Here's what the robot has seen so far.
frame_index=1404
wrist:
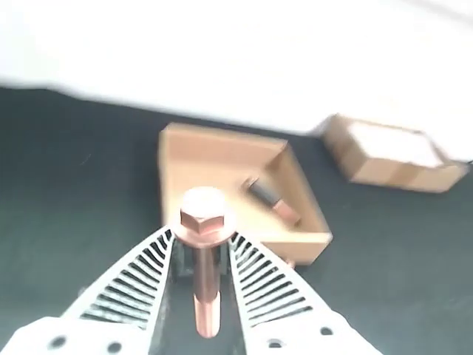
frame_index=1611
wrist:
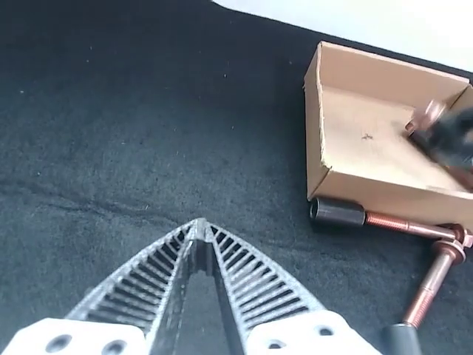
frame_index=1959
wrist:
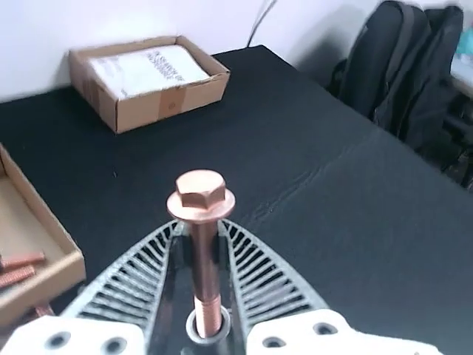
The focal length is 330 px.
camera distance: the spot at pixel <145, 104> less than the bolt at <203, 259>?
No.
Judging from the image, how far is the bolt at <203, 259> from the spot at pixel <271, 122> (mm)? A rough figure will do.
400mm.
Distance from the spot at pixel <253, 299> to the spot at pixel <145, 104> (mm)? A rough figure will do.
385mm.
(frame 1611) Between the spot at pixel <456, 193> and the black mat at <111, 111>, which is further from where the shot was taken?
The black mat at <111, 111>.
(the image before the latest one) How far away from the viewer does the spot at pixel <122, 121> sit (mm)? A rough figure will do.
241mm.
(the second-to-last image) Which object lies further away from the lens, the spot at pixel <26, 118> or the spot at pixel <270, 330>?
The spot at pixel <26, 118>.
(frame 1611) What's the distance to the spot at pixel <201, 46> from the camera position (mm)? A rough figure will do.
309mm.
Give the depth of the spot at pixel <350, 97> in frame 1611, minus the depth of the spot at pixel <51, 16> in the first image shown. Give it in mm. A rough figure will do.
-75mm.
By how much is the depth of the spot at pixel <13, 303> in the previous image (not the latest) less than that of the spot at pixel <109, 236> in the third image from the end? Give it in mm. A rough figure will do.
135mm.
